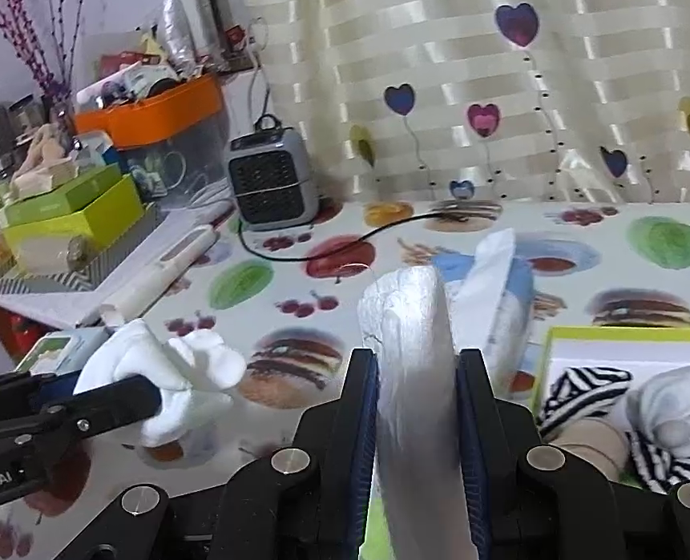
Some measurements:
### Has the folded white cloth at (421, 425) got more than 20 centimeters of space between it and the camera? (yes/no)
No

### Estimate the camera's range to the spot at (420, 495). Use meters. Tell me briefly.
The distance between the lens and the spot at (420, 495) is 0.108 meters.

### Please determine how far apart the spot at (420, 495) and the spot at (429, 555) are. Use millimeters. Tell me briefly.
Between the spot at (420, 495) and the spot at (429, 555), the distance is 21 millimeters.

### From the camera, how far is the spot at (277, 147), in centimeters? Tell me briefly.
Measured from the camera, the spot at (277, 147) is 61.4 centimeters away.

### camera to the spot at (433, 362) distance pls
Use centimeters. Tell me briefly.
The depth of the spot at (433, 362) is 11.2 centimeters.

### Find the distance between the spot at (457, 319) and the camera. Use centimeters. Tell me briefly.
Looking through the camera, the spot at (457, 319) is about 30.9 centimeters away.

